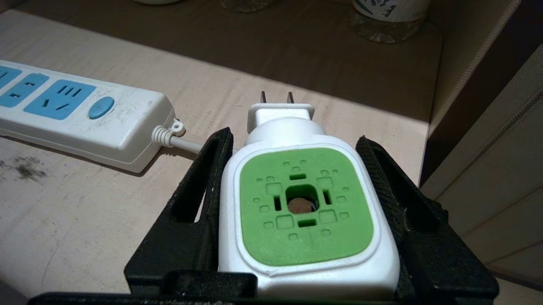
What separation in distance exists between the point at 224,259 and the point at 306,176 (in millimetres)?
32

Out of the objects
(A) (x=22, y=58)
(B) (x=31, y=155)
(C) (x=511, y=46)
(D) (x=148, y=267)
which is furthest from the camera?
(A) (x=22, y=58)

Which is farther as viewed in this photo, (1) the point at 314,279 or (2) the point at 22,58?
(2) the point at 22,58

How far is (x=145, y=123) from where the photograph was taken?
0.593 feet

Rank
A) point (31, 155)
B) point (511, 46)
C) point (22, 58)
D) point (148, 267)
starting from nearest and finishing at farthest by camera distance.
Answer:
point (148, 267), point (511, 46), point (31, 155), point (22, 58)

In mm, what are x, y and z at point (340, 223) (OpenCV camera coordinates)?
(17, 18, 70)

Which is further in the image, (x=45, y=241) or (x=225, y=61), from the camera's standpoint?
(x=225, y=61)

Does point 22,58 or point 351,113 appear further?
point 22,58

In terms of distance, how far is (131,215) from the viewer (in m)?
0.16

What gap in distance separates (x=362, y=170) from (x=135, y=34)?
324mm

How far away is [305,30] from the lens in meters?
0.29

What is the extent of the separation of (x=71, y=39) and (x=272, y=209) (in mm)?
363

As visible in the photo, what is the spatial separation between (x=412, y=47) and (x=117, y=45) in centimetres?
30.2

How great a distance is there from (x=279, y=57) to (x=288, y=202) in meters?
0.21

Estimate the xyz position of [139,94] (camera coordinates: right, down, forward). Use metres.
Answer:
(-0.093, -0.040, 0.191)

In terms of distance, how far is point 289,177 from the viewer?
0.259ft

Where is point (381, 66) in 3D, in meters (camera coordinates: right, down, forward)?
(0.095, -0.076, 0.240)

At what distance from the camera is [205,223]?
0.07 metres

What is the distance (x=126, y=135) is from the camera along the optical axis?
0.17m

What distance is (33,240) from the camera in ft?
0.52

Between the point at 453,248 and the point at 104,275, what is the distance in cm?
15.5

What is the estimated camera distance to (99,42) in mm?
303

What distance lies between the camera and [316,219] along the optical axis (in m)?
0.07
